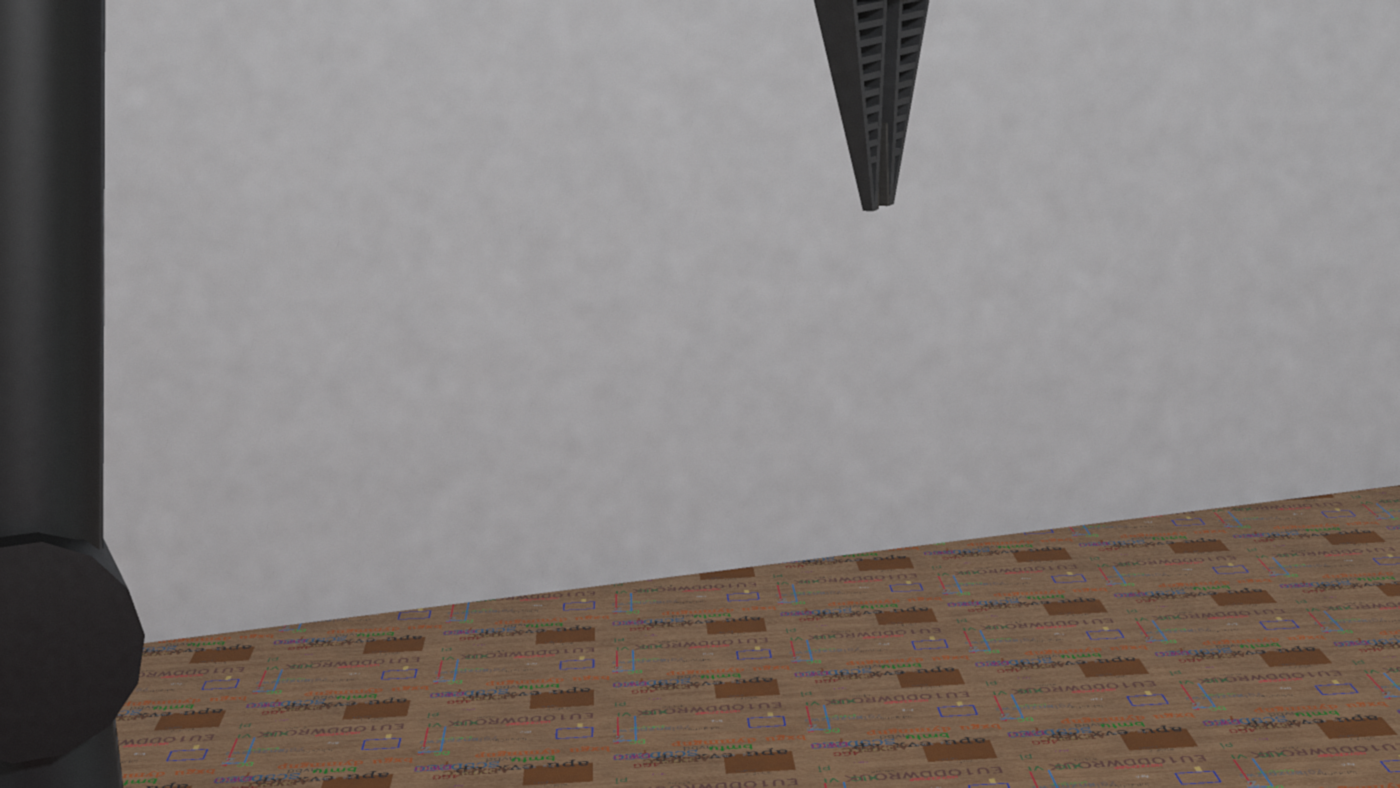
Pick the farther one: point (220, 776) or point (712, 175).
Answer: point (712, 175)
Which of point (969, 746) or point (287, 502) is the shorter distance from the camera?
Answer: point (969, 746)
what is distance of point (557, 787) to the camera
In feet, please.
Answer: 9.5 ft
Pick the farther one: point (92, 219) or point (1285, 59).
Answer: point (1285, 59)
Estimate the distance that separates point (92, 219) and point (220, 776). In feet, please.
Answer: 7.7 ft
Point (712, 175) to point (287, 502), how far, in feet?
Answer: 2.9 ft
